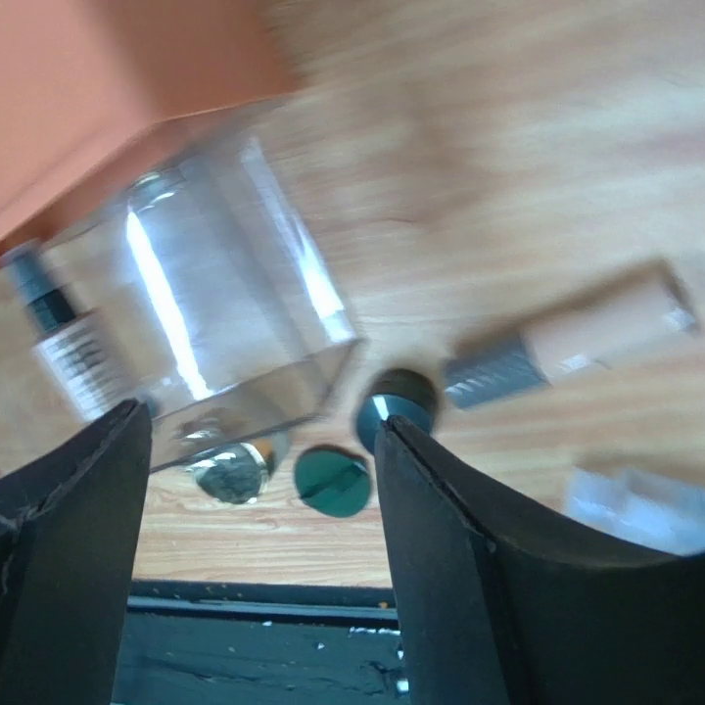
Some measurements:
Distance from the claw tips to the drawer near (205, 308) is estimated at 258 mm.
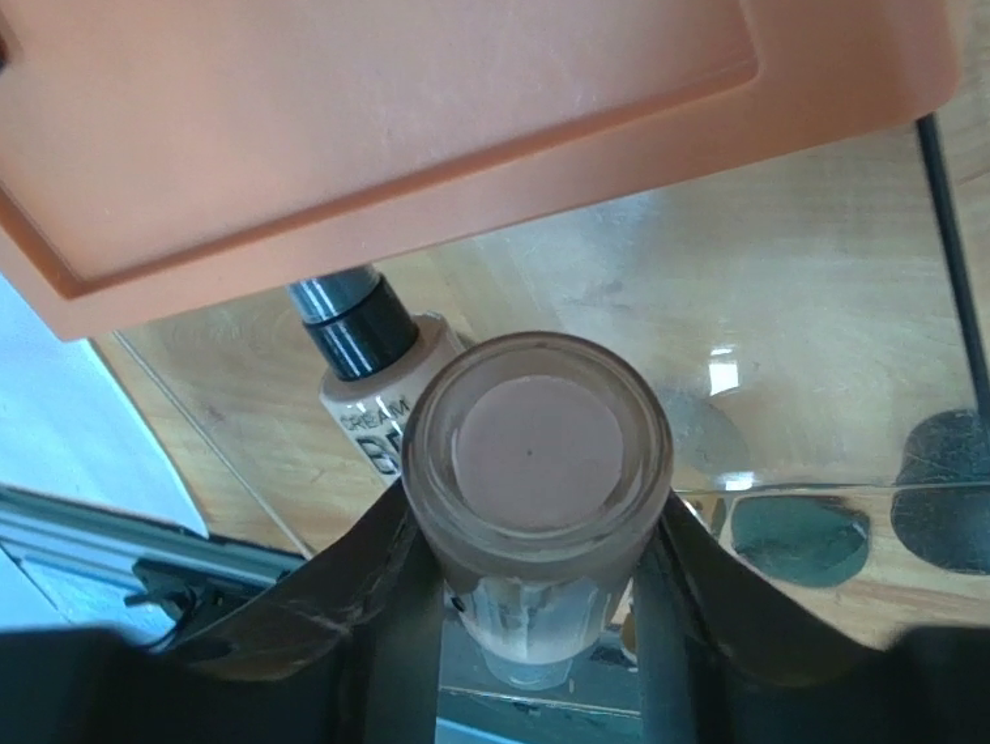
Distance from the claw tips to the beige cylindrical tube near (537, 450) is estimated at 47 mm.
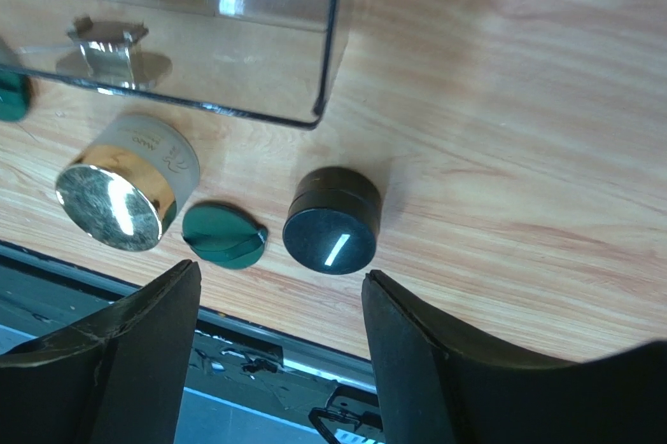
Distance from the claw tips to the jar is estimated at 46 mm.
